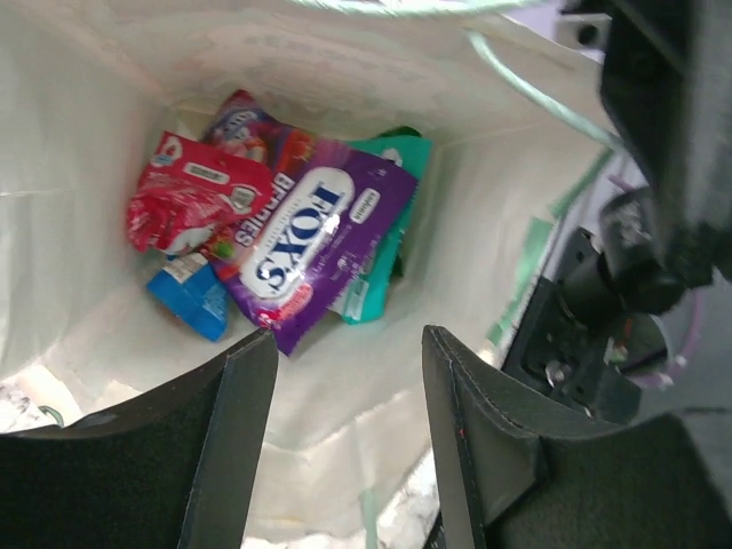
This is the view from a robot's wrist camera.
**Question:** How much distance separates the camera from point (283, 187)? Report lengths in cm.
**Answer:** 28.5

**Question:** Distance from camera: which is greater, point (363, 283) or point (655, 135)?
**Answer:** point (363, 283)

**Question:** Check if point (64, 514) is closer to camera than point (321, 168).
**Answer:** Yes.

